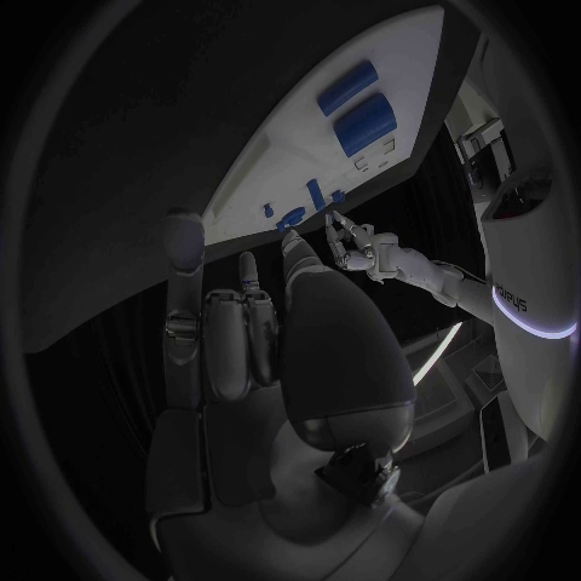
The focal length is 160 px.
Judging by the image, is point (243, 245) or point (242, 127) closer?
point (242, 127)

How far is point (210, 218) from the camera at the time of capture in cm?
19.3

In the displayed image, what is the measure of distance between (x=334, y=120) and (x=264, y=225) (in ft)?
0.83

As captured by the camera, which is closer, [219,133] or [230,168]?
[219,133]

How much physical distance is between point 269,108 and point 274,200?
0.13m

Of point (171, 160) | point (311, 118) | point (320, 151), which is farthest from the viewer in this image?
point (320, 151)

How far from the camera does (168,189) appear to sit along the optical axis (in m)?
0.11

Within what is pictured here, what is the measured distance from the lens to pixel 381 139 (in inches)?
5.87

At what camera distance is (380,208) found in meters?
1.09

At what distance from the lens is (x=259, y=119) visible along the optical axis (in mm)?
95

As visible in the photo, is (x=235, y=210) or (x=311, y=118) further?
(x=235, y=210)

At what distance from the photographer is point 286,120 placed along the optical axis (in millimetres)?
100

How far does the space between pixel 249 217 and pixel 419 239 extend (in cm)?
146.7

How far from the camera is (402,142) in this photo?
0.657 ft

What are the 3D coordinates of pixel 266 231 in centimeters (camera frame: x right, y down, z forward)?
(-5.3, -12.7, 43.7)

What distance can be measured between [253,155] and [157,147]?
7.5 centimetres

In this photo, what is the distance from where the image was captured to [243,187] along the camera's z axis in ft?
0.48

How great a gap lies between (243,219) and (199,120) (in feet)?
0.61

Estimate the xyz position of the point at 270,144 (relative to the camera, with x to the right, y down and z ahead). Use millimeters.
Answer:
(-12, -92, 110)

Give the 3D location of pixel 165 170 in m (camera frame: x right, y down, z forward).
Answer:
(-0.091, -0.072, 0.090)

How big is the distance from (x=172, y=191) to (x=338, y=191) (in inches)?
12.60

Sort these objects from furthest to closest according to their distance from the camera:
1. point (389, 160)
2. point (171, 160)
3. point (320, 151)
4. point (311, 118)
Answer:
point (389, 160) > point (320, 151) > point (311, 118) > point (171, 160)

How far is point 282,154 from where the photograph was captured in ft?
0.43
